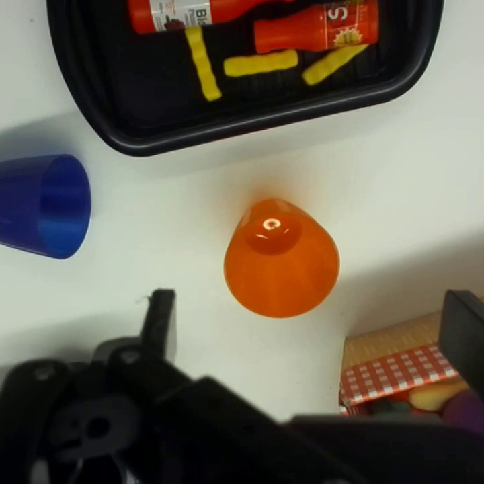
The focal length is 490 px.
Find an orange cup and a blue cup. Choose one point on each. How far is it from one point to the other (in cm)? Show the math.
Orange cup: at (279, 275), depth ≈ 35.3 cm
Blue cup: at (4, 204), depth ≈ 34.2 cm
Difference across the image ≈ 19.9 cm
Depth difference = 35.3 − 34.2 = 1.1 cm
Straight-line distance = √(difference across the image² + depth difference²) = √(19.9² + 1.1²) = 19.9 cm
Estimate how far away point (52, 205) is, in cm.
38.8
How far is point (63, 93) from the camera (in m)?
0.371
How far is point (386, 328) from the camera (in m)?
0.439
